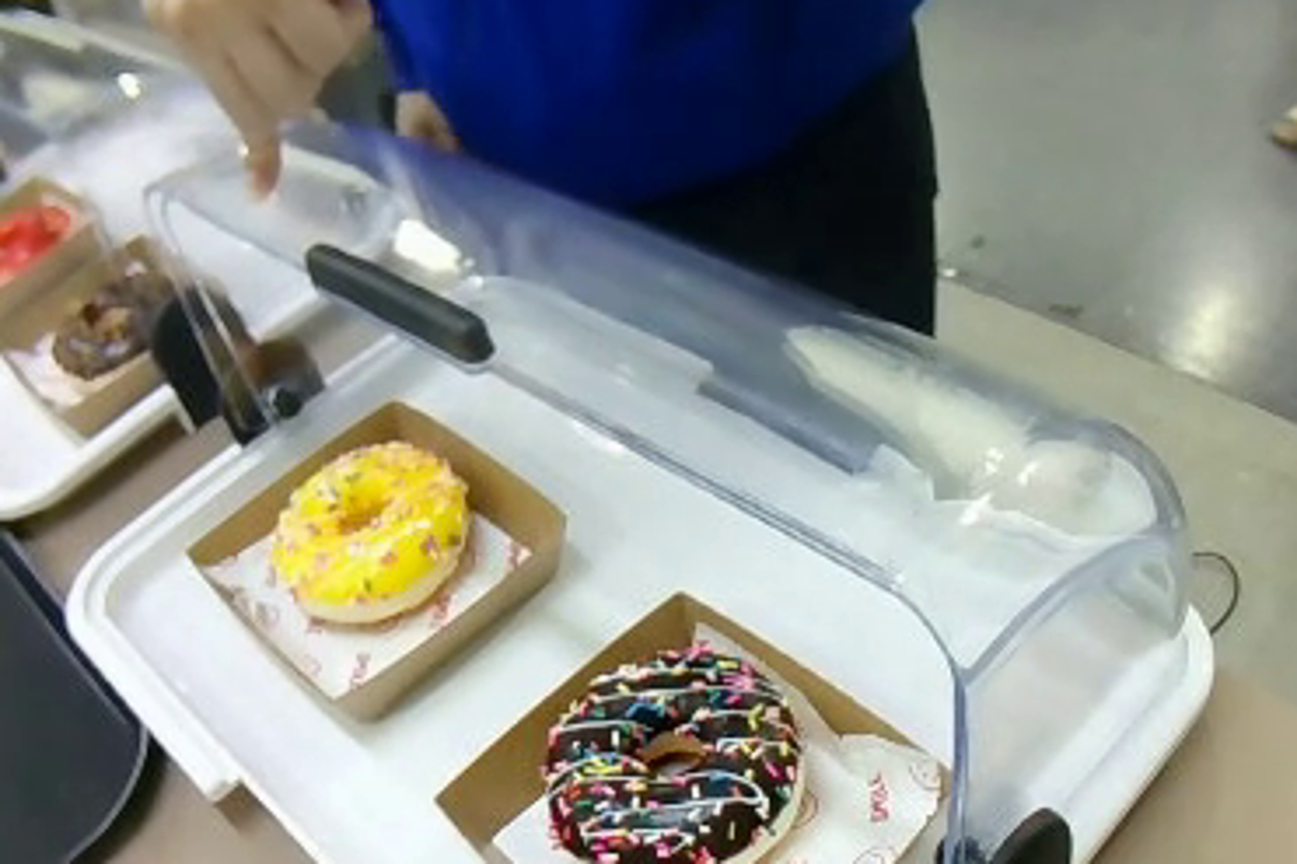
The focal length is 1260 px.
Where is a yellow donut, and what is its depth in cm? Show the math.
Position in the image: (372, 536)
Opposite edges: (303, 604), (444, 463)
Span in pixels = sqrt((444 - 303)**2 + (604 - 463)**2) = 199 px
Actual span ~ 9.0 cm
Depth = focal length * actual span / span in pixels = 1260 * 9.0 / 199 = 57.0 cm
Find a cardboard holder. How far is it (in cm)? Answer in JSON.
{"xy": [501, 494], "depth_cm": 56.4}
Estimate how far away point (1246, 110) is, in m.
2.451
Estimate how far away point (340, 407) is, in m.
0.651
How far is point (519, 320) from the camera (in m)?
0.385
